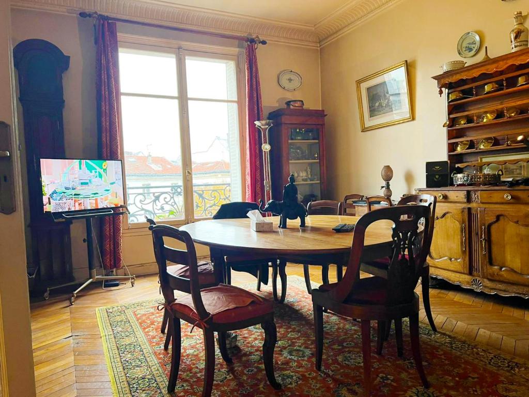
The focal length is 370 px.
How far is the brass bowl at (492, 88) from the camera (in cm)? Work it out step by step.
Edges: (484, 89), (500, 86)
Physical span ≈ 14.1 cm
Span in the image = √((500 − 484)² + (89 − 86)²) = 16 px
Distance = focal length × physical span ÷ span in the image = 370 × 14.1 ÷ 16 = 326.1 cm
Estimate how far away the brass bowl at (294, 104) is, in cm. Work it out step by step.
Edges: (285, 104), (304, 104)
Physical span ≈ 25.0 cm
Span in the image = 304 − 285 = 19 px
Distance = focal length × physical span ÷ span in the image = 370 × 25.0 ÷ 19 = 486.8 cm
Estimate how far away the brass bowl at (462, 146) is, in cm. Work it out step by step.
Edges: (454, 147), (470, 144)
Physical span ≈ 14.2 cm
Span in the image = √((470 − 454)² + (147 − 144)²) = 16 px
Distance = focal length × physical span ÷ span in the image = 370 × 14.2 ÷ 16 = 328.4 cm
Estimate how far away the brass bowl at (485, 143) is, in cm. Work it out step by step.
Edges: (477, 143), (494, 141)
Physical span ≈ 14.3 cm
Span in the image = √((494 − 477)² + (143 − 141)²) = 17 px
Distance = focal length × physical span ÷ span in the image = 370 × 14.3 ÷ 17 = 311.2 cm
